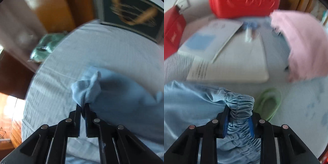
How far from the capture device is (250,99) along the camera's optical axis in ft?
0.34

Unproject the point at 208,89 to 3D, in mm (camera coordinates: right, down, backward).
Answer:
(-61, 11, -115)

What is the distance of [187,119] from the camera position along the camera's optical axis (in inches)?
4.36

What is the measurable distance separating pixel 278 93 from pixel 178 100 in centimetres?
21.5

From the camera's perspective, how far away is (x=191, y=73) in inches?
6.33

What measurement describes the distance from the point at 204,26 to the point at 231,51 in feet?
0.60

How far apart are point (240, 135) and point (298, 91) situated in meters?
0.17

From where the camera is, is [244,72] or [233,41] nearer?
[244,72]

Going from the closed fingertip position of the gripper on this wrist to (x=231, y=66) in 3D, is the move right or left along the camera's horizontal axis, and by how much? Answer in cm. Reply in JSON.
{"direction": "left", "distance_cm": 2.3}

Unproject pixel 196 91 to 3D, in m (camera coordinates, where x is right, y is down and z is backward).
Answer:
(-0.086, 0.015, -0.113)

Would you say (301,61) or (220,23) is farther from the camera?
(220,23)

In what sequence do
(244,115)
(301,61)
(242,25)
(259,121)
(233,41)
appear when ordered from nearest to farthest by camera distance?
(259,121)
(244,115)
(301,61)
(233,41)
(242,25)

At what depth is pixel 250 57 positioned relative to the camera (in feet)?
0.61

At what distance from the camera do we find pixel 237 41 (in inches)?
7.94

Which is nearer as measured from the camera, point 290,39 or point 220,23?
point 290,39

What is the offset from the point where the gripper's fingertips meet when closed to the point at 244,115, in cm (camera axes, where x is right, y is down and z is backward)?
(0.9, 0.3, 2.7)

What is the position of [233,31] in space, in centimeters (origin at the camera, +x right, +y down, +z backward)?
(-3.5, -16.3, -21.0)

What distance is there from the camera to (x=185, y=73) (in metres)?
0.16

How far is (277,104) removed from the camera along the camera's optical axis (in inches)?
5.64

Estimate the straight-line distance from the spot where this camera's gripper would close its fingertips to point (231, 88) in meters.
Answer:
0.05

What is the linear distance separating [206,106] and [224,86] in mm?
57

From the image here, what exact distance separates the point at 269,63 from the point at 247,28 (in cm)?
15.9

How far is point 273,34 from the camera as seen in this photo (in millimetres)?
230

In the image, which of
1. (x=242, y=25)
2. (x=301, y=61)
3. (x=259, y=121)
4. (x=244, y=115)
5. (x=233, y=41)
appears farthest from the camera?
(x=242, y=25)

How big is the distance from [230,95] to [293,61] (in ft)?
0.56

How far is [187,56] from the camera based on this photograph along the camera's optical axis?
0.17 metres

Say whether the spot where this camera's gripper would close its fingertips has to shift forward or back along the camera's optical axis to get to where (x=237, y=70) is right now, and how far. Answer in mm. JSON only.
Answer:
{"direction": "forward", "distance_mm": 44}
